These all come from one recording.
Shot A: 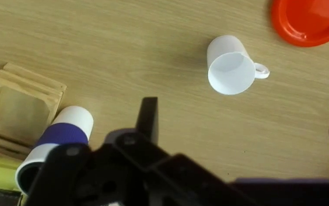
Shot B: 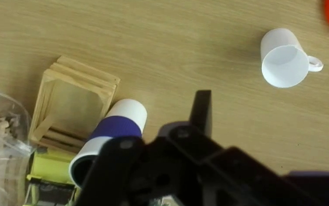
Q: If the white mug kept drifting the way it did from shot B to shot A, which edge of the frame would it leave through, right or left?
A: left
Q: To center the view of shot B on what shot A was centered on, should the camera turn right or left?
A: right
